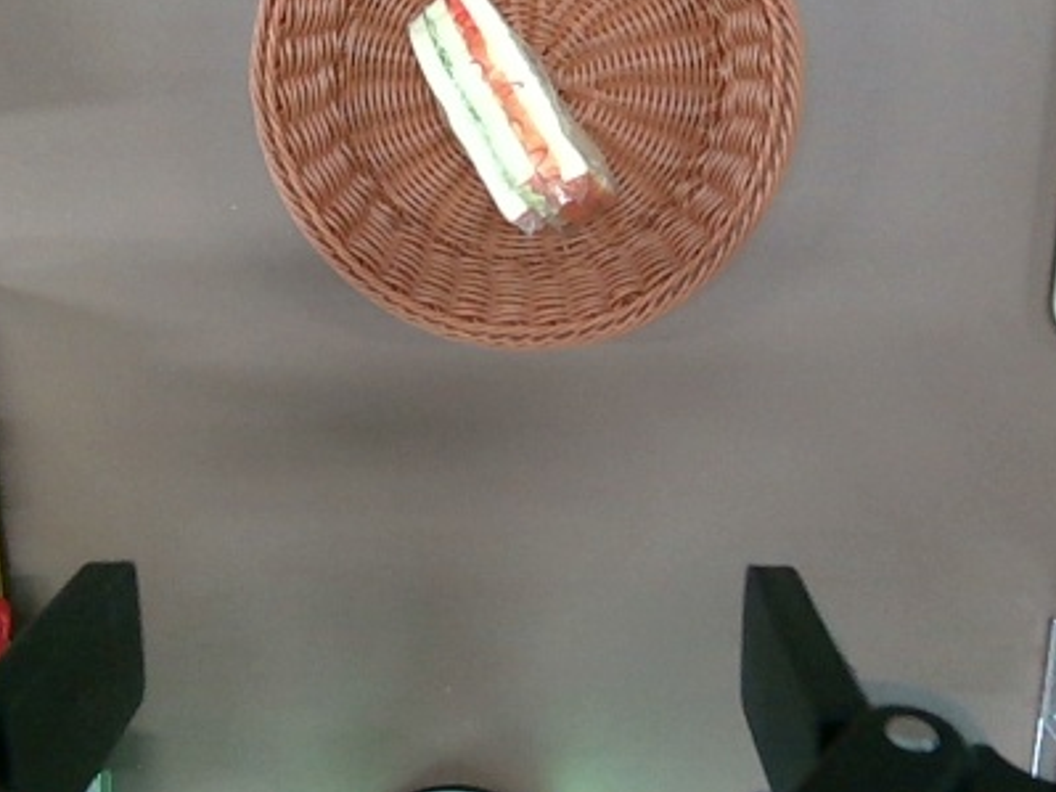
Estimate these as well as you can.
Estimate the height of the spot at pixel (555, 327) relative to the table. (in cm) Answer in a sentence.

Its height is 5.0 cm.

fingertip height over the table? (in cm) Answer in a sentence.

The drop is 46.2 cm.

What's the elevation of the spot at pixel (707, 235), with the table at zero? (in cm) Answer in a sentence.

It's 4.6 cm up.

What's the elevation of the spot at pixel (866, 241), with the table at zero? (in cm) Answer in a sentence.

Its height is 0.0 cm.

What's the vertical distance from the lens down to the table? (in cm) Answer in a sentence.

It's 60.8 cm up.

